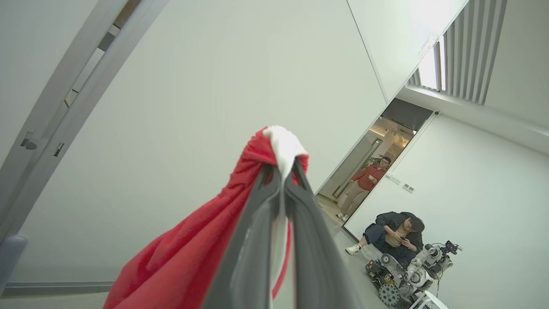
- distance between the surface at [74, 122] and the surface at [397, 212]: 143 in.
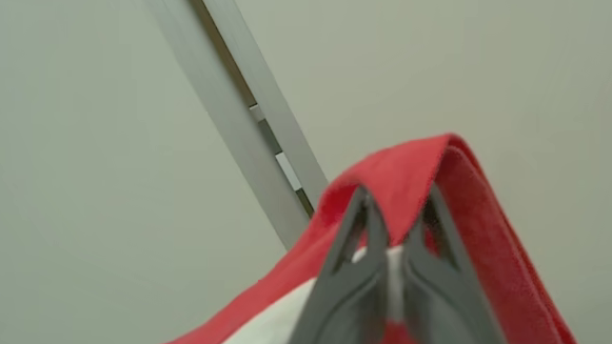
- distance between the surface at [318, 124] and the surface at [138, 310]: 13 in.
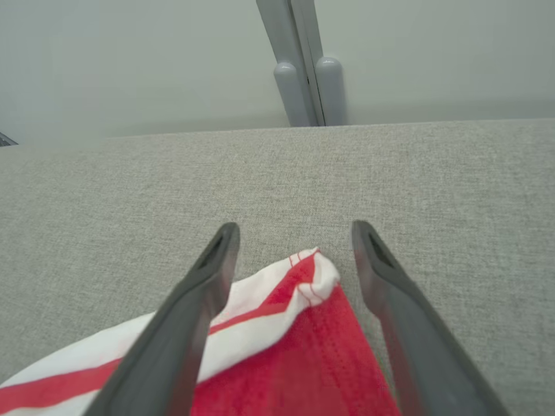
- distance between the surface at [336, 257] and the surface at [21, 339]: 8 in.
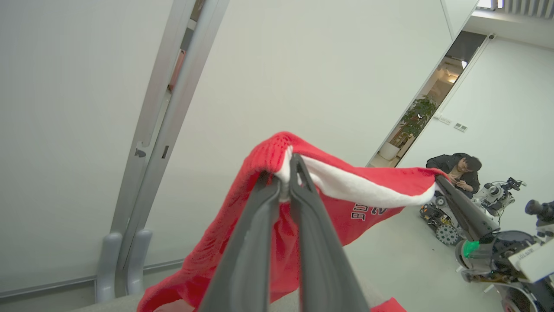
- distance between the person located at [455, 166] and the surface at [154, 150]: 129 in.
